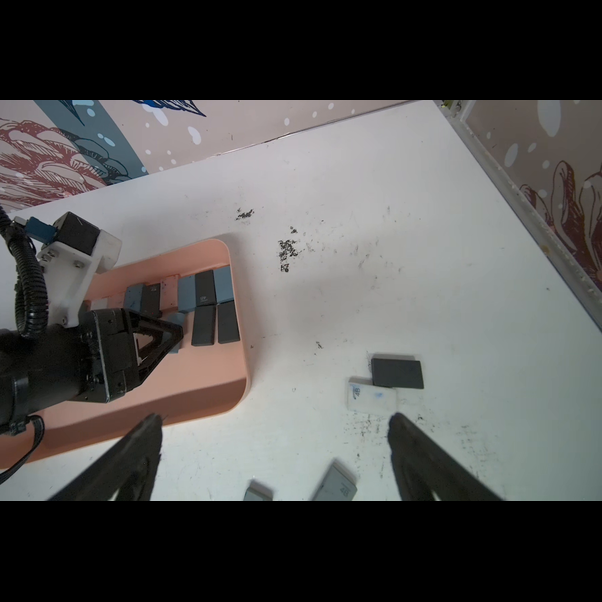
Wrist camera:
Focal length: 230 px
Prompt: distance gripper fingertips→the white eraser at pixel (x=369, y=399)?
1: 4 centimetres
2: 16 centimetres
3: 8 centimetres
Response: 2

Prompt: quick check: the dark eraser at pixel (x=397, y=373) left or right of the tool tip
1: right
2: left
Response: 1

